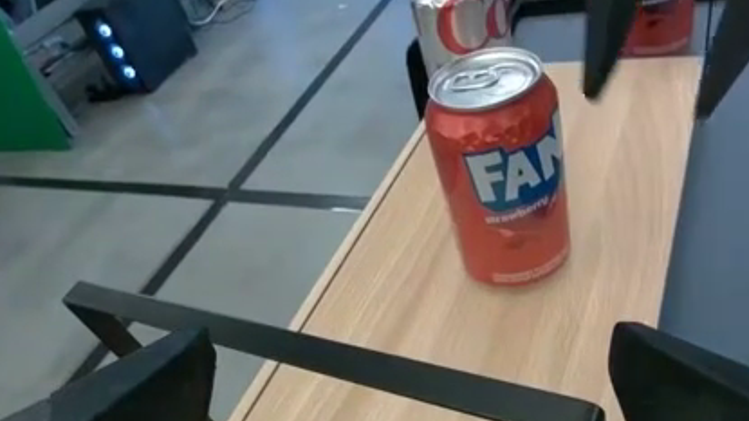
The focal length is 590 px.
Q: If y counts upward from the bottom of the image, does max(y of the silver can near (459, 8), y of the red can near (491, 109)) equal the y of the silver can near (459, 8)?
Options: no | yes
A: yes
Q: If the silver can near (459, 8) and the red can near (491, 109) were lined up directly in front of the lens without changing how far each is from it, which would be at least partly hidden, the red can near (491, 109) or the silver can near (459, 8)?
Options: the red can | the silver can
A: the silver can
